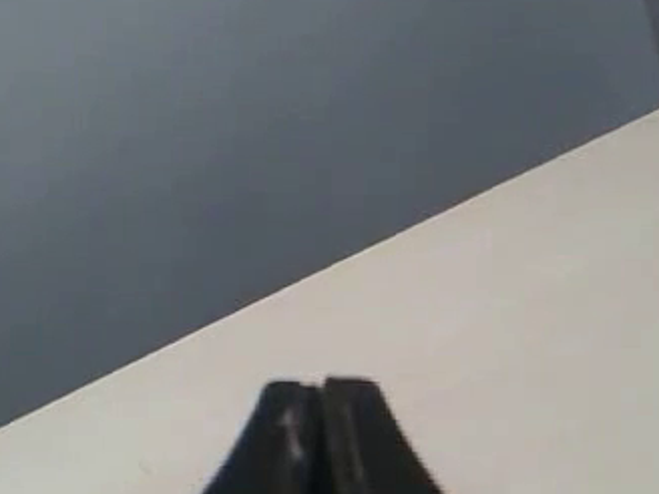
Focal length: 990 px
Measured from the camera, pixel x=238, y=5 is 0.921 m away.
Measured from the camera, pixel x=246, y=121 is 0.964 m away.
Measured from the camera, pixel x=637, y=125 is 0.750 m away.
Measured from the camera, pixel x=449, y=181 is 1.043 m away.
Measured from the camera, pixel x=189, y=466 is 0.628 m away.
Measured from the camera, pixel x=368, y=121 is 0.994 m away.
